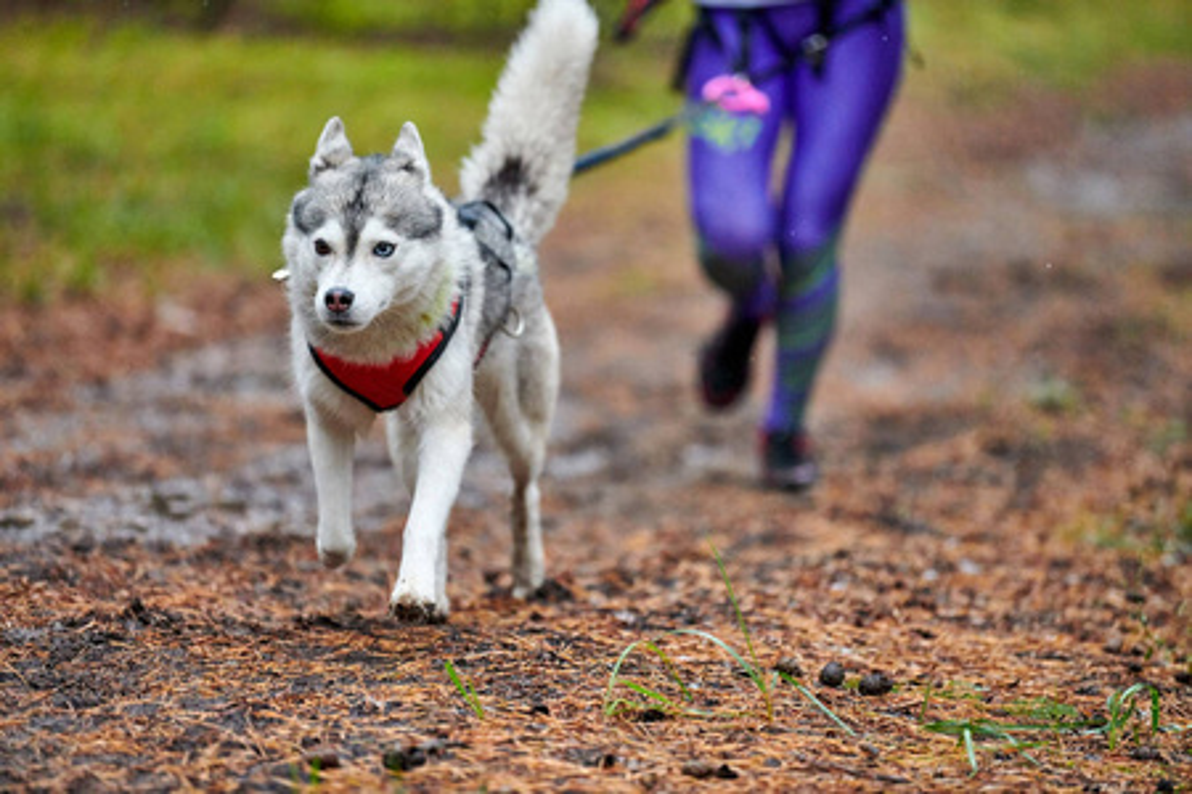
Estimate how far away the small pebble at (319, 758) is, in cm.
423.0
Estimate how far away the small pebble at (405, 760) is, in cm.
424.6
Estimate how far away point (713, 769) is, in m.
4.406
